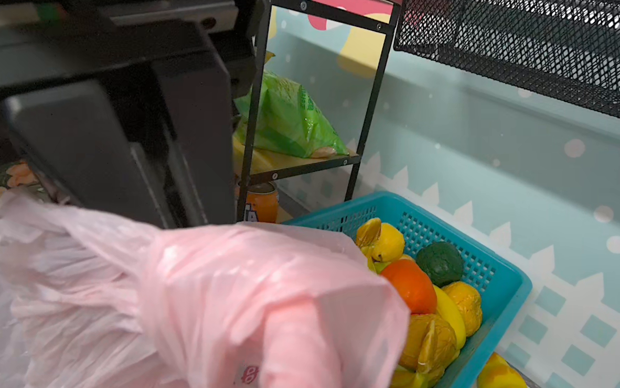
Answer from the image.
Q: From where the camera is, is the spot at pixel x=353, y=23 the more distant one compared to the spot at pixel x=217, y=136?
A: yes
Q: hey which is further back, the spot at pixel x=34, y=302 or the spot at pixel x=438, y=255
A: the spot at pixel x=438, y=255
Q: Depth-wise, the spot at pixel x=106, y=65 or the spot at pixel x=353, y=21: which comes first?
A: the spot at pixel x=106, y=65
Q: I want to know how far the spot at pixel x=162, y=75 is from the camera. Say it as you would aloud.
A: ninety-seven millimetres
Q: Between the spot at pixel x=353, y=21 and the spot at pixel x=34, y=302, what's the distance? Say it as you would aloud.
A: three hundred eighty-eight millimetres
